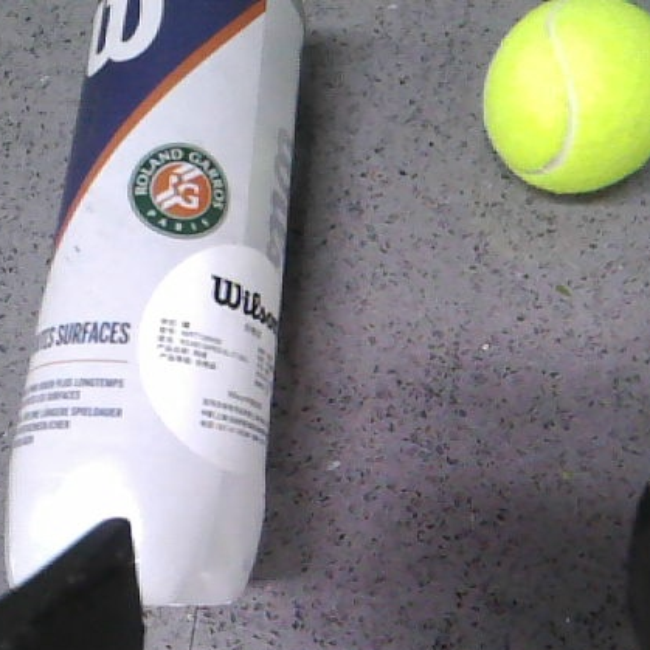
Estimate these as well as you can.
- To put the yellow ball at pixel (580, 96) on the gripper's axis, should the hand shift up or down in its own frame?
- up
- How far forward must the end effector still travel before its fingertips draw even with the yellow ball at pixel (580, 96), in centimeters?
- 16.6 centimeters
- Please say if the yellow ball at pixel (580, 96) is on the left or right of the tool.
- right
